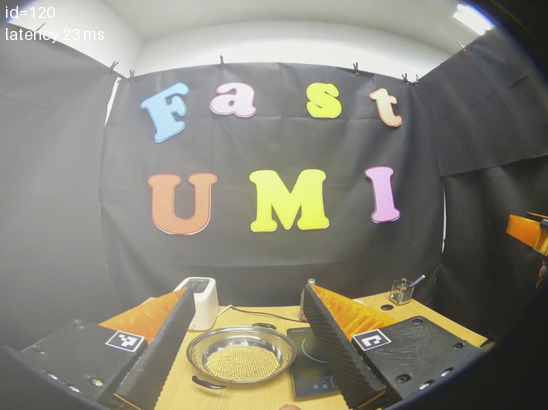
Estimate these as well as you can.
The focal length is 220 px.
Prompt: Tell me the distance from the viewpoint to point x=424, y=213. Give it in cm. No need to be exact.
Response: approx. 89 cm

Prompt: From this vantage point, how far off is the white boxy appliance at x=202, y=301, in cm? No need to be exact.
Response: approx. 54 cm

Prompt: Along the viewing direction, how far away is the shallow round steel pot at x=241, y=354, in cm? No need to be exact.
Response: approx. 44 cm

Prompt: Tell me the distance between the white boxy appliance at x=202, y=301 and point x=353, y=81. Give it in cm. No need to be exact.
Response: approx. 140 cm

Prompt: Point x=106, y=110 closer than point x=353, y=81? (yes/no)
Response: yes

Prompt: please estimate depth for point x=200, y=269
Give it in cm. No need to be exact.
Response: approx. 85 cm

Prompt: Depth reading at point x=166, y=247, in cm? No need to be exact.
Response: approx. 83 cm

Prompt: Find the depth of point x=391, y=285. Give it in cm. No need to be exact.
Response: approx. 86 cm

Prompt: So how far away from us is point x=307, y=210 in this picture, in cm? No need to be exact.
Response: approx. 93 cm

